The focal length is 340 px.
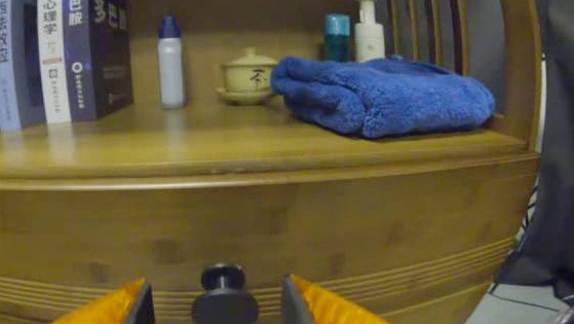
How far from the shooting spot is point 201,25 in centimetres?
47.4

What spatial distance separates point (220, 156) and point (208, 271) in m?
0.079

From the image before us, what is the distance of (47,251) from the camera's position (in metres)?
0.167

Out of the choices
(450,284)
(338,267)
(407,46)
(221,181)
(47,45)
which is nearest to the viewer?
(221,181)

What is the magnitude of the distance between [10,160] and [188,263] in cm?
15.5

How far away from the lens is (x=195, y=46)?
1.584ft

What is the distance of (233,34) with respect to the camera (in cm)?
49.0

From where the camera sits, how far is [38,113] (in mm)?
321

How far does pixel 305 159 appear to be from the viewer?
205 millimetres

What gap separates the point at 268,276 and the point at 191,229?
6.3cm

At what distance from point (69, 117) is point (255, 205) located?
0.286 m

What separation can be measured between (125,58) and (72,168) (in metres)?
0.337

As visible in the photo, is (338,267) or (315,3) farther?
(315,3)

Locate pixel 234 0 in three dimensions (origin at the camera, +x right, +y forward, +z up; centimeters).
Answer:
(-7.2, 47.3, 29.4)

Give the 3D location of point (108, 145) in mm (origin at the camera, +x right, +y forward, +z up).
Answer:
(-133, 227, 14)

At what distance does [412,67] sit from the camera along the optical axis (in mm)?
347

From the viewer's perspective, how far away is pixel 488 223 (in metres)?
0.244

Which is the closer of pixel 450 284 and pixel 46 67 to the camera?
pixel 450 284

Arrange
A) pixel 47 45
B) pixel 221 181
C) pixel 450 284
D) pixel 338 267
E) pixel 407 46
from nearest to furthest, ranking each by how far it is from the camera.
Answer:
pixel 221 181 → pixel 338 267 → pixel 450 284 → pixel 47 45 → pixel 407 46

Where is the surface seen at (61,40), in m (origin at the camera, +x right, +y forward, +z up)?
(-0.248, 0.294, 0.161)

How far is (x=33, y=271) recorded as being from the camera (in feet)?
0.552

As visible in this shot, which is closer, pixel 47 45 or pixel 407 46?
pixel 47 45

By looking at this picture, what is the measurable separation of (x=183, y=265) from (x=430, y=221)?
6.74 inches
